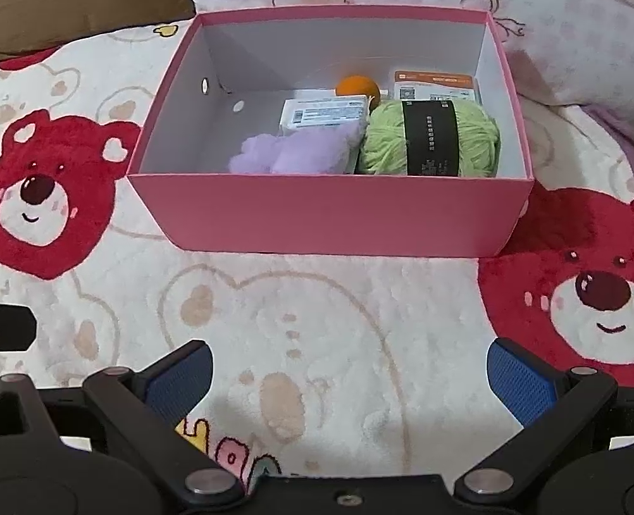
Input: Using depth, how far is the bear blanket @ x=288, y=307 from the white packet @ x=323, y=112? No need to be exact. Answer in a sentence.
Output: It comes to 0.17 meters.
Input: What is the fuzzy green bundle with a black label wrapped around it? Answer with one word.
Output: Yarn
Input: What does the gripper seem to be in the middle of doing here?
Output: Sorting items in a box
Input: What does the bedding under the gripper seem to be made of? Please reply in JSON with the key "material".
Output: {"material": "fabric"}
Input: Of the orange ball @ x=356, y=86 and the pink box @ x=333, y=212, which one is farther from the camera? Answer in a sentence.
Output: It would be the orange ball.
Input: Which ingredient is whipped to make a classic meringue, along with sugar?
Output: Egg whites
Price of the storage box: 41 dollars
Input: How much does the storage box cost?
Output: 41 dollars
